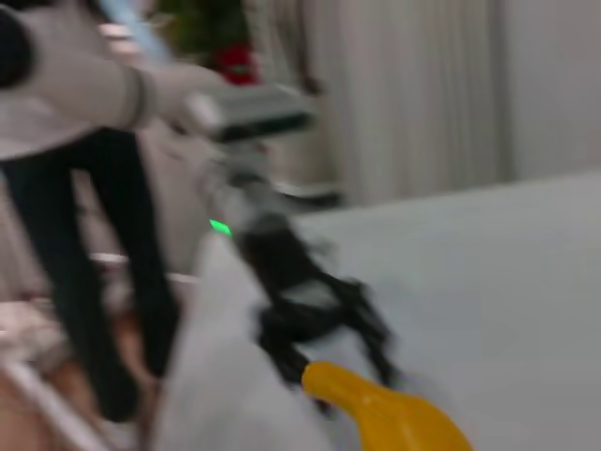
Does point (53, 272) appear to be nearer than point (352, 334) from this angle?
No

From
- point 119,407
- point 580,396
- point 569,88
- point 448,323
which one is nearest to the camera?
point 580,396

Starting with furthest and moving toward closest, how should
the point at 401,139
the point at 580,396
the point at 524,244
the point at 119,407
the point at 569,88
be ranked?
the point at 401,139
the point at 119,407
the point at 569,88
the point at 524,244
the point at 580,396

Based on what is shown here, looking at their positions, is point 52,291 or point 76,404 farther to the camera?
point 76,404

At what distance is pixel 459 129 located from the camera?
1598 millimetres

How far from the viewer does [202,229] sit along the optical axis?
8.082 feet

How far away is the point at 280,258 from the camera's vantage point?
44.0 centimetres

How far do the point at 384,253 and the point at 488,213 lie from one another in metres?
0.148

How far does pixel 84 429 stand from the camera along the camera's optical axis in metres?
1.416

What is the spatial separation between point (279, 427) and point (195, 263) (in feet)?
5.879

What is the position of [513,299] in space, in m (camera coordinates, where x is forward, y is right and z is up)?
(0.551, 0.199, -0.070)

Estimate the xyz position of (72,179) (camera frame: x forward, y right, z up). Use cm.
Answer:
(121.6, -49.6, 10.0)

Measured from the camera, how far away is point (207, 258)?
73.9cm

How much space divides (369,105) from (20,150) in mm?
980

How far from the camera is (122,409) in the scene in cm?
143.1

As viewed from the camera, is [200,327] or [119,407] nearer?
[200,327]

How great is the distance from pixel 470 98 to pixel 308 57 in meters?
0.970

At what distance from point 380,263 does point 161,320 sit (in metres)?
0.936

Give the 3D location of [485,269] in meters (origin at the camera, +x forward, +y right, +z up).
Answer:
(0.605, 0.190, -0.045)

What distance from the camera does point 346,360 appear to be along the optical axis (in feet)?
1.689

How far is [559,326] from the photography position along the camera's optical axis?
1.659 ft

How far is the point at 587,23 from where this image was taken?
1012mm

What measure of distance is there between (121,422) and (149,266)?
417 millimetres
